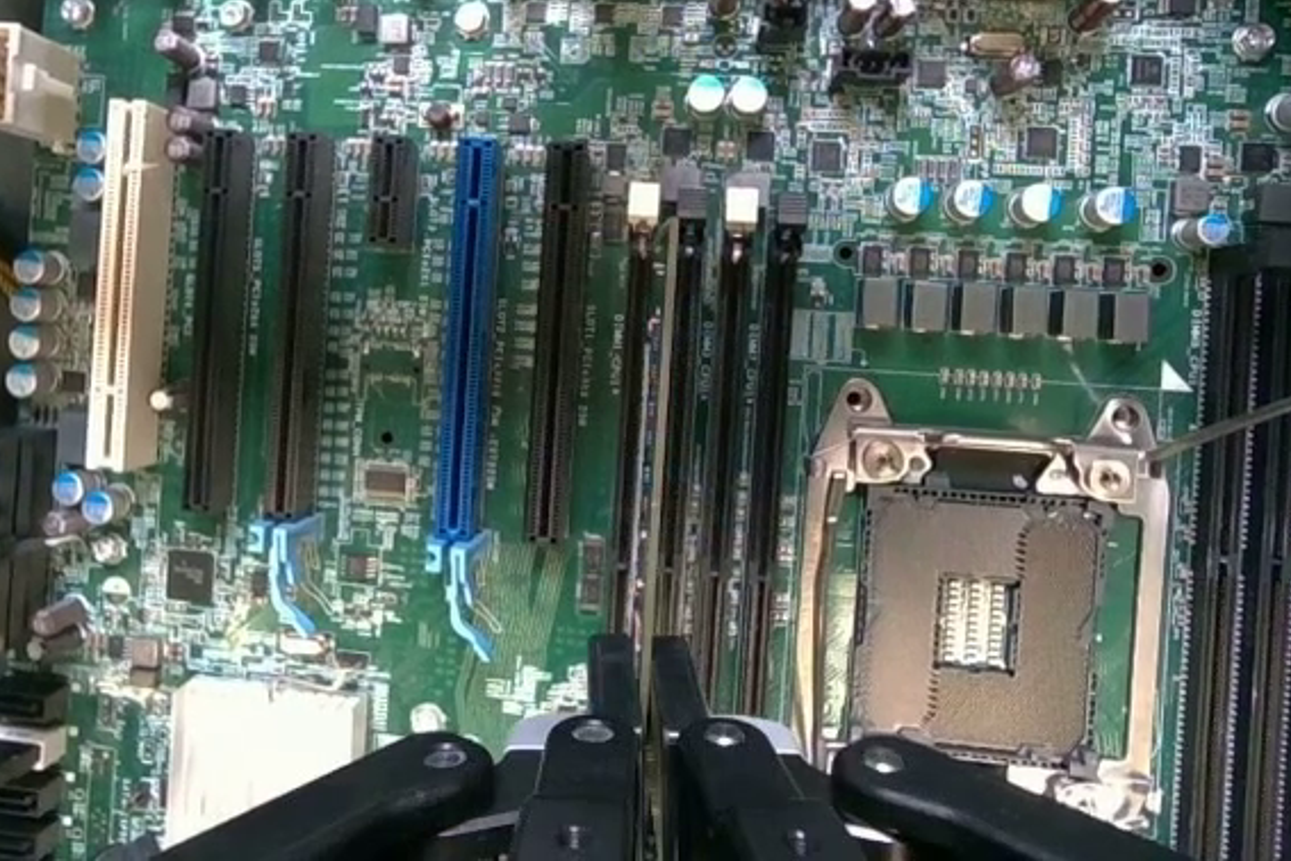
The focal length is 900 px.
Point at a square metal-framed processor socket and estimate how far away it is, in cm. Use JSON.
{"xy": [980, 613], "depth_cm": 19.6}
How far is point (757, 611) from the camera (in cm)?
20.1
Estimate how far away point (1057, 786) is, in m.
0.192
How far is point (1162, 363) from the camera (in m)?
0.193
